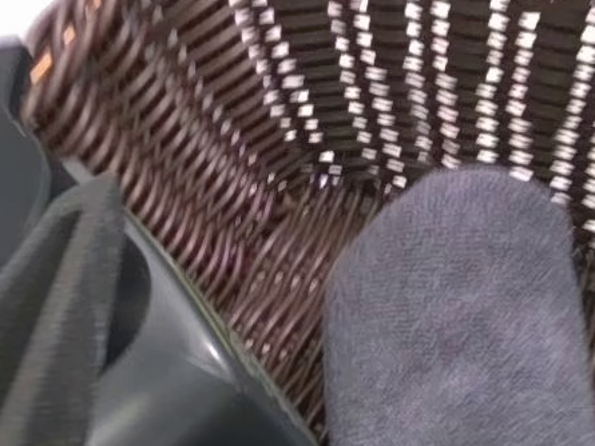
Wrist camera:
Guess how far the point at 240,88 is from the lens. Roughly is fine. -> 25 centimetres.
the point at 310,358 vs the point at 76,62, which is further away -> The point at 310,358.
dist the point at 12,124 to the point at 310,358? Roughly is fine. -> 14 centimetres.
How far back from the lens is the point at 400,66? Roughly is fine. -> 23 centimetres.
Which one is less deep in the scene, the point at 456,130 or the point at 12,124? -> The point at 12,124.
